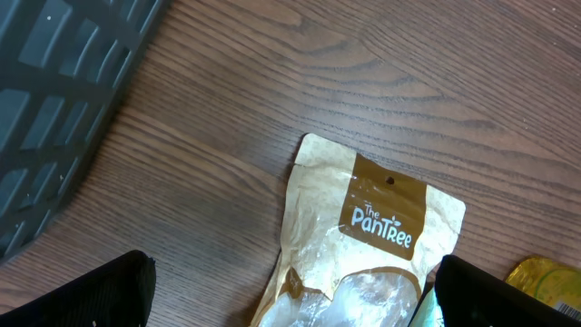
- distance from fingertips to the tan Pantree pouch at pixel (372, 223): 13 centimeters
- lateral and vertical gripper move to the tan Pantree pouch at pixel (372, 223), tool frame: 6 centimeters right, 6 centimeters down
